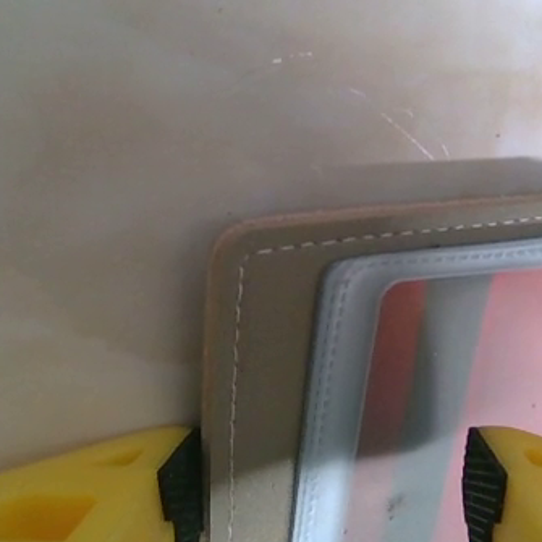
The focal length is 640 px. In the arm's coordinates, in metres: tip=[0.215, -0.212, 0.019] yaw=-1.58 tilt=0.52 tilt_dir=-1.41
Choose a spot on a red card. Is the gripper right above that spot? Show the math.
Red card: pixel (518, 347)
Where the gripper would land: (333, 452)
Gap right in the image ≈ 0.033 m
Gap up in the image ≈ 0.009 m
Image right, in the arm's axes = (cos(yaw), sin(yaw)) = (cos(-1.58), sin(-1.58)) = (-0.009, -1.000)
Image up, in the arm's axes = (-sin(yaw), cos(yaw)) = (1.000, -0.009)
Move = gap right × image right + gap up × image up = 0.033 × (-0.009, -1.000) + 0.009 × (1.000, -0.009) = (0.009, -0.033) m
New position = tip + move = (0.215, -0.212) + (0.009, -0.033) = (0.224, -0.245) m
Distance to move = √(0.009² + (-0.033)²) = 0.034 m
Lined up (within 0.02 m)? 0.034 ≥ 0.02, so no
